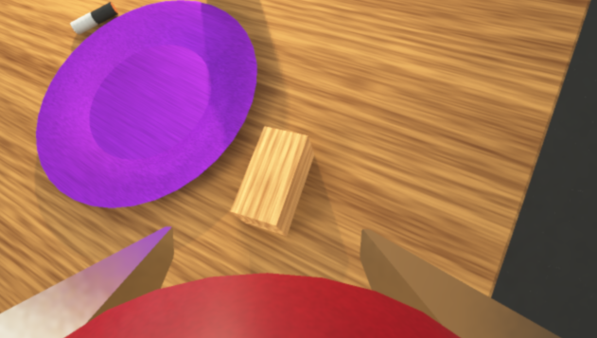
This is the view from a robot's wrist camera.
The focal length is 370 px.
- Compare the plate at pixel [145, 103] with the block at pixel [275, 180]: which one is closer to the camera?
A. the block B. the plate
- A
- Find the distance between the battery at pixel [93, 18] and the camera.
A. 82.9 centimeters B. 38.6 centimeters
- B
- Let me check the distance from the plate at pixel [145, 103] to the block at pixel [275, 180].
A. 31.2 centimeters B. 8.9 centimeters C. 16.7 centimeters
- C
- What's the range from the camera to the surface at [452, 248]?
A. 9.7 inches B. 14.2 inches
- A
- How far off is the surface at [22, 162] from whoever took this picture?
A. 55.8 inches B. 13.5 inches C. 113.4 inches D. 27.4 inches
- B
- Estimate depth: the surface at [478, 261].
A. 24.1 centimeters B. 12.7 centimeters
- A
